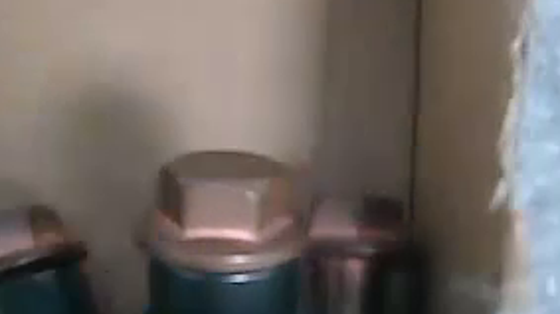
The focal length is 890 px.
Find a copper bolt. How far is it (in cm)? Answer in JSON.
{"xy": [226, 216], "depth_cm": 10.5}
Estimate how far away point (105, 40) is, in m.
0.160
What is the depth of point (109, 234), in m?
0.151
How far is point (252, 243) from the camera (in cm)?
10.5
